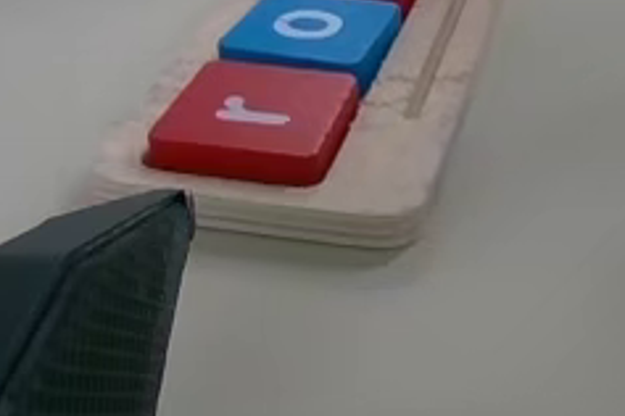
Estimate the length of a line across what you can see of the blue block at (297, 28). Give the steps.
Physical size ≈ 3.1 cm
Edges: (245, 16), (389, 50)
Apparent size = √((389 − 245)² + (50 − 16)²) = 148 px
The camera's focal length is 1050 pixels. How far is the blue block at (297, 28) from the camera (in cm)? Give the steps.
Depth = focal length × physical size / apparent size = 1050 × 3.1 / 148 = 22.0 cm
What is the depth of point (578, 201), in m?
0.183
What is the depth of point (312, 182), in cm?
17.3
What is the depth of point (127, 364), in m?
0.084
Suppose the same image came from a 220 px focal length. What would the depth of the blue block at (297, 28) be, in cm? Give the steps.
Depth = focal length × physical size / apparent size = 220 × 3.1 / 148 = 4.6 cm
